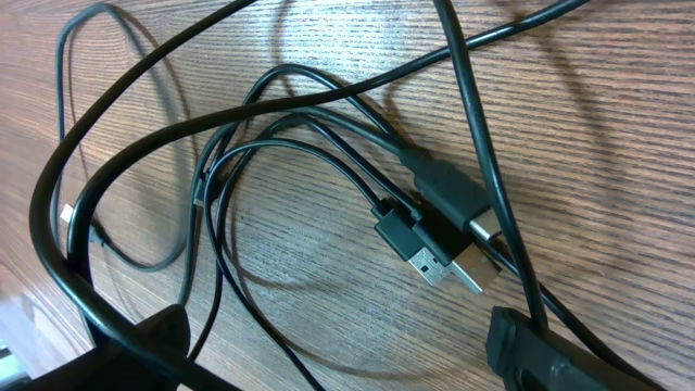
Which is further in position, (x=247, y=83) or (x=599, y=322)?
(x=247, y=83)

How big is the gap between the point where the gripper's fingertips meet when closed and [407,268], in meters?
0.046

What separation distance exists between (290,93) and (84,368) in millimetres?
114

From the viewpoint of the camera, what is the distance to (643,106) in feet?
0.285

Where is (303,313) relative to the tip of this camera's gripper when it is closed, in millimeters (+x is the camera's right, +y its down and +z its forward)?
(-19, 23, 75)

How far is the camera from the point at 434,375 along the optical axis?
0.137 meters

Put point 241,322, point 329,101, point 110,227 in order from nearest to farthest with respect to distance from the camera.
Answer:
point 329,101 → point 241,322 → point 110,227

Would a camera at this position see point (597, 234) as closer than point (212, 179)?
Yes

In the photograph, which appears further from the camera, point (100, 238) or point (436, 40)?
point (100, 238)

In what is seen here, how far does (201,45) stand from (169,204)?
0.321 ft

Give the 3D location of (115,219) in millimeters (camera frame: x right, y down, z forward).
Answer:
(-169, 19, 259)

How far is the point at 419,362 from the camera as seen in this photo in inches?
5.48

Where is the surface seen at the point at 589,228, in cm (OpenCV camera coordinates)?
(6.9, 1.0, 9.9)

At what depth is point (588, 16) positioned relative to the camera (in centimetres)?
8.9

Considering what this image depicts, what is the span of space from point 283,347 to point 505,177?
0.139 meters

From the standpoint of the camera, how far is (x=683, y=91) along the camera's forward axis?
0.083 metres

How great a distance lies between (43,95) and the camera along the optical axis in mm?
281

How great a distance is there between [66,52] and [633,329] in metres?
0.342

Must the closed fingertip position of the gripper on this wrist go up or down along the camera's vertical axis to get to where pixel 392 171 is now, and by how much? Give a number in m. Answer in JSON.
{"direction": "up", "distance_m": 0.043}

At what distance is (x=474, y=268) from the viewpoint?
111 mm

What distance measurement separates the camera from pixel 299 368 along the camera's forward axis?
178mm

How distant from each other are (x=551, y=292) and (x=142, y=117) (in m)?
0.224

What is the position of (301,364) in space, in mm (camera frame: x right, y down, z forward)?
(-22, 86, 178)

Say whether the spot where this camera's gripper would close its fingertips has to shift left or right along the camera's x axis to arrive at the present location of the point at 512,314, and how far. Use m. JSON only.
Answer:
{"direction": "right", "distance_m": 0.042}

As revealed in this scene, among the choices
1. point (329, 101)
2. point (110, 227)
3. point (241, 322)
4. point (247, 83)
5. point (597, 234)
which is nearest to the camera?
point (597, 234)

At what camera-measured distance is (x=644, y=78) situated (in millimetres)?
86

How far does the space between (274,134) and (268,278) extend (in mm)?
73
